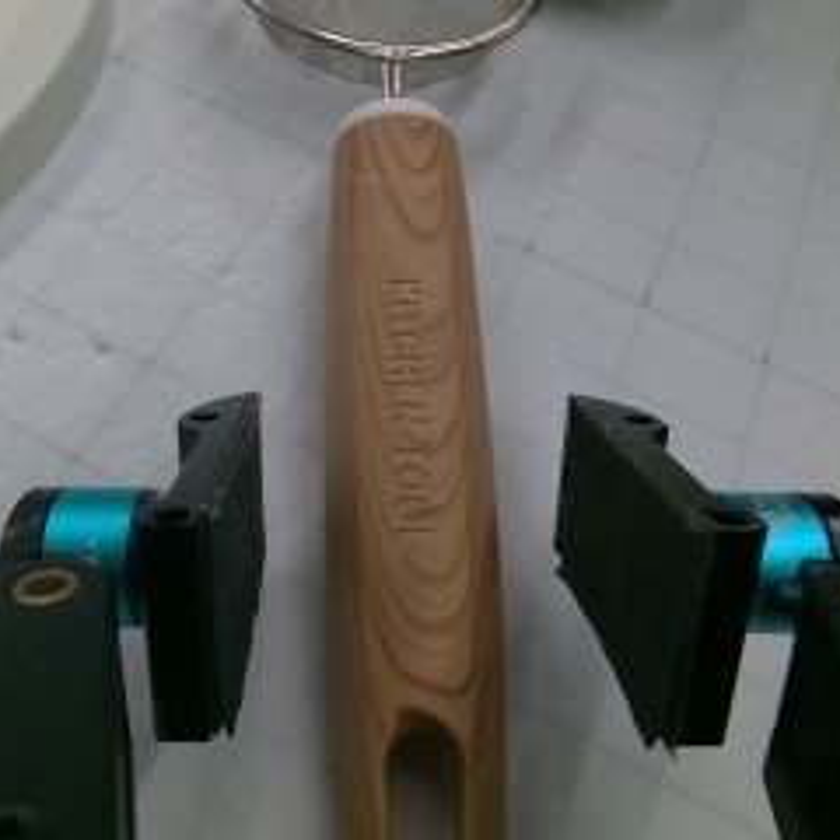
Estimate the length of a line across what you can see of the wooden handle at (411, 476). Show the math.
Actual size ≈ 2.2 cm
Edges: (327, 479), (492, 474)
Size in the image = √((492 − 327)² + (479 − 474)²) = 165 px
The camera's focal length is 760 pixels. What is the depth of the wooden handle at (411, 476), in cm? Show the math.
Depth = focal length × actual size / size in the image = 760 × 2.2 / 165 = 10.1 cm
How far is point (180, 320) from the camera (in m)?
0.129
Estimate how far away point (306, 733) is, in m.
0.100
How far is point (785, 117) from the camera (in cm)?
17.7
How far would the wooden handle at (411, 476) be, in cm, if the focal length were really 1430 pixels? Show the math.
Depth = focal length × actual size / size in the image = 1430 × 2.2 / 165 = 19.1 cm
